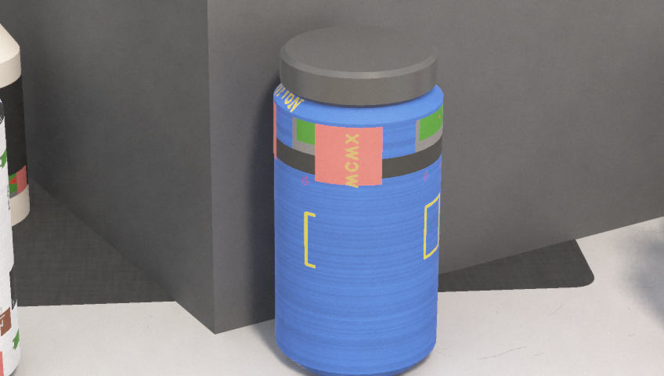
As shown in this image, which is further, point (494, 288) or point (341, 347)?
point (494, 288)

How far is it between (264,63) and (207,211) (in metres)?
0.069

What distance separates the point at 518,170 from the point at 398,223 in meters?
0.146

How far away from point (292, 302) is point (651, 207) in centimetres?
24.3

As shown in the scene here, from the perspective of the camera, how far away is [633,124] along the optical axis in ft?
2.954

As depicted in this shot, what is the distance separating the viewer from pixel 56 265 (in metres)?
0.874

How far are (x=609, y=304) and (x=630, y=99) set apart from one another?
0.368ft

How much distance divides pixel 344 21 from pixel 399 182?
0.091 metres

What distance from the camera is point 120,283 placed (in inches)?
33.72

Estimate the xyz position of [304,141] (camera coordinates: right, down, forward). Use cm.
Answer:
(-1.1, -1.9, 73.1)

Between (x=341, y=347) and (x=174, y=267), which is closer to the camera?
(x=341, y=347)

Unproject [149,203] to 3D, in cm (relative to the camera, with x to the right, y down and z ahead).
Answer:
(-8.4, 0.7, 84.3)

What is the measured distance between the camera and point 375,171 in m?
0.729

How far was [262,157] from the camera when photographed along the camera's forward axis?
79.1cm

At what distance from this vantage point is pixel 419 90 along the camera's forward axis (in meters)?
0.729

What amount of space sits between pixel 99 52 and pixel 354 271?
0.629ft

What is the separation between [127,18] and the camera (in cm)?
82.4

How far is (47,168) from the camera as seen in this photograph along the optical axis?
0.951 metres

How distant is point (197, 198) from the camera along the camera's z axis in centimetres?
79.7

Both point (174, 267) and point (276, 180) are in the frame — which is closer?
point (276, 180)

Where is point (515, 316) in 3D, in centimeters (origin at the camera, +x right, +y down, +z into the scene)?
(8.3, 5.8, 82.7)
